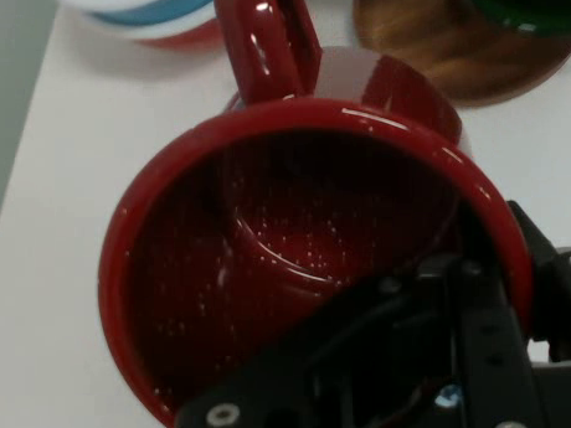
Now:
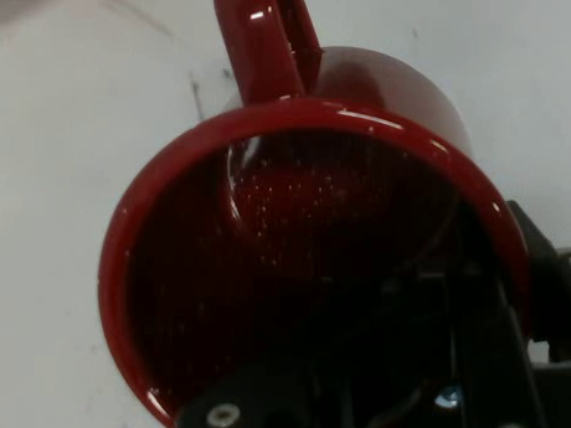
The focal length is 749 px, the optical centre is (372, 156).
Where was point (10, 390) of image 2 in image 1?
[64, 324]
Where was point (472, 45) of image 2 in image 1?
hidden
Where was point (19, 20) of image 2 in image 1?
[165, 82]
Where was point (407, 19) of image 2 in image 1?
hidden
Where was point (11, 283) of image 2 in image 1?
[95, 249]
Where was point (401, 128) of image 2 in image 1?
moved
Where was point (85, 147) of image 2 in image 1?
hidden
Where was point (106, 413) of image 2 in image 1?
hidden
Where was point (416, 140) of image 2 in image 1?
moved
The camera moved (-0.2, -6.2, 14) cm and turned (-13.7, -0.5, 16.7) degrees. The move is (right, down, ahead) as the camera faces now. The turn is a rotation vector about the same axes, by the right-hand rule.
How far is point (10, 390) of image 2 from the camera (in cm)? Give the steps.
Same point in image 1: (64, 324)
Lens distortion: small
Corrected for the turn = (64, 324) rotated by (13.7, 0.5, -16.7) degrees = (116, 221)
Disparity in y = 221 - 390 = -169 px
Pixels from centre = 221 - 156 = 65 px
Depth = (focal length · move down - pixels from centre · move ahead) / disparity = (749 · (-6.2) - 65 · 14) / (-169) = (-4643.8 - 910) / (-169) = -5553.8 / (-169) = 32.9 cm
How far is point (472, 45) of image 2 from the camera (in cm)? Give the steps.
Same point in image 1: hidden, so can't triangulate
Estimated depth ≈ 27.6 cm
